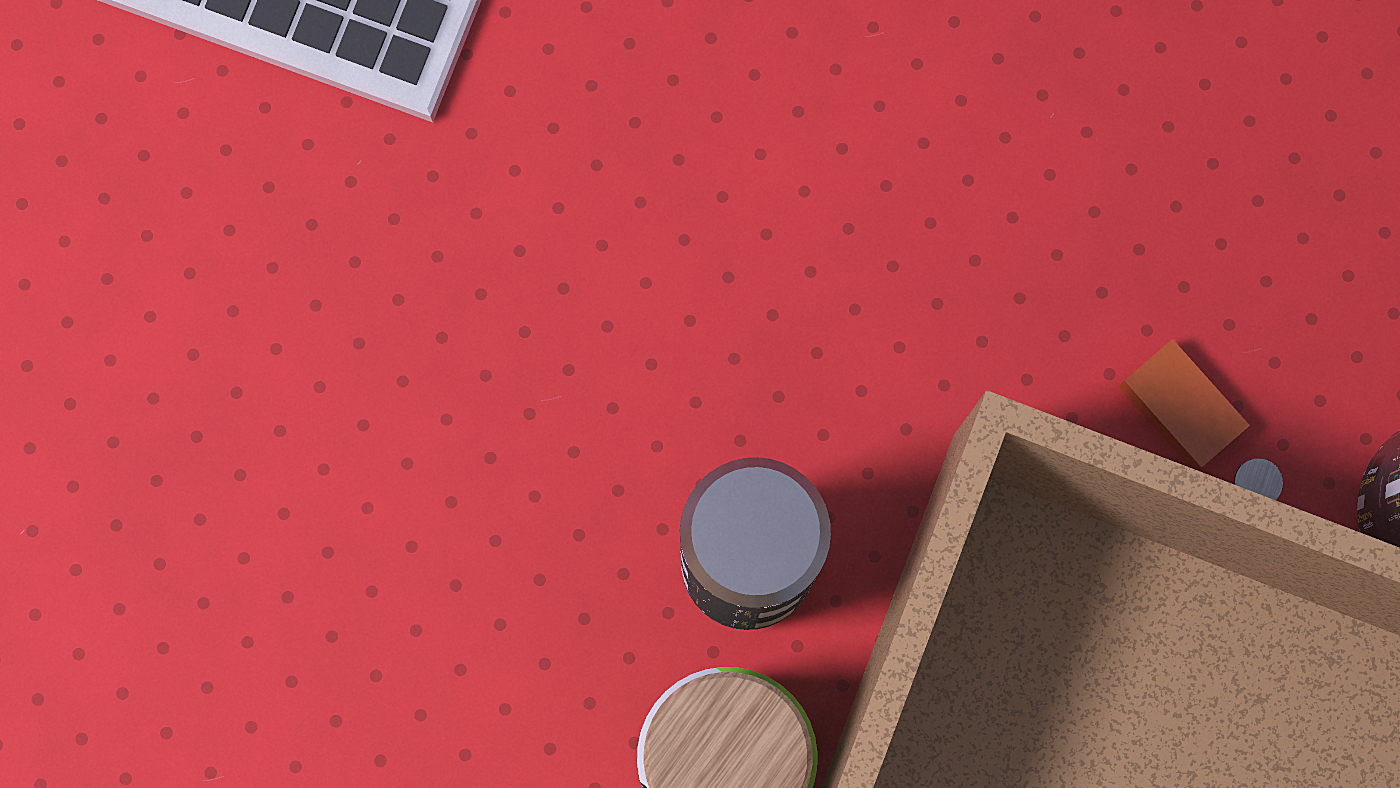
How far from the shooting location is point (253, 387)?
41.86 inches

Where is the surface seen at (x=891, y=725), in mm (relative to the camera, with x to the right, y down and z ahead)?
(67, 116, 925)

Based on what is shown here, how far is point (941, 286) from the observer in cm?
107.0

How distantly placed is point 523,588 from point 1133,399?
0.840ft

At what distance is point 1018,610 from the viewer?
3.437ft

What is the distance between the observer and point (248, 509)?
3.464 feet

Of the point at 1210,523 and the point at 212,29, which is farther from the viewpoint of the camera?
the point at 212,29

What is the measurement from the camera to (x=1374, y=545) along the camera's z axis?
0.935 metres

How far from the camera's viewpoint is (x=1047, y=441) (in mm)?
940

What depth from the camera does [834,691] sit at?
1.046 m

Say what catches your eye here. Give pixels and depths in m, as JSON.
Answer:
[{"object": "can", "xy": [752, 542], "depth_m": 0.920}]

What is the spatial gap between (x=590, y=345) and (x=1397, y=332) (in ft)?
1.073

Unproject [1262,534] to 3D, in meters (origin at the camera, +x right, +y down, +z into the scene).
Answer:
(0.201, 0.050, 0.944)

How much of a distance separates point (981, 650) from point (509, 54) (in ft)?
1.016

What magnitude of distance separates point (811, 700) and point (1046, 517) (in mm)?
119

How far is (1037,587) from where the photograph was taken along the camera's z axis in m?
1.049

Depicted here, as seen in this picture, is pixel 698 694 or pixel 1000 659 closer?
pixel 698 694
